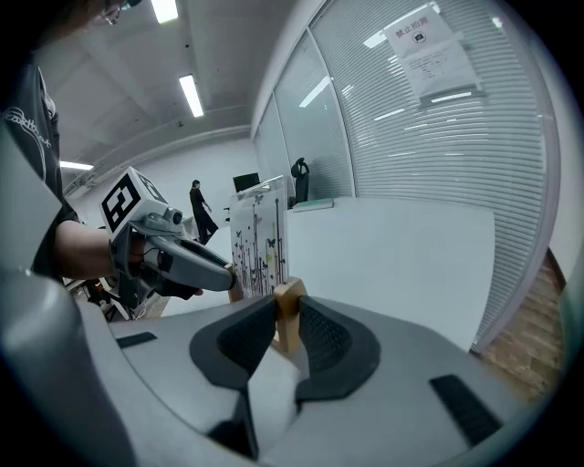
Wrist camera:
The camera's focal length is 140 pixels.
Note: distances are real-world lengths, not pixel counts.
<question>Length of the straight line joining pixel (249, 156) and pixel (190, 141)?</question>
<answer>approx. 5.6 ft</answer>
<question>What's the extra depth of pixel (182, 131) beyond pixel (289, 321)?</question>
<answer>approx. 7.9 ft</answer>
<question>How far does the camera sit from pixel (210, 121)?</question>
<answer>approx. 8.8 ft</answer>
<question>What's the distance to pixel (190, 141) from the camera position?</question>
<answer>approx. 9.2 ft</answer>
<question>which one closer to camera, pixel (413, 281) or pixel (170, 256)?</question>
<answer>pixel (170, 256)</answer>
